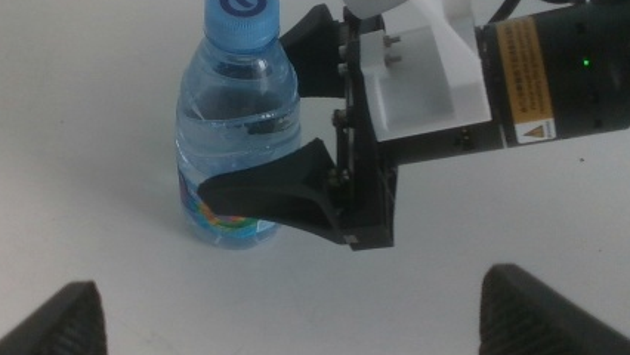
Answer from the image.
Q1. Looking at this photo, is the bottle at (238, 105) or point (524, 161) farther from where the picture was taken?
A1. point (524, 161)

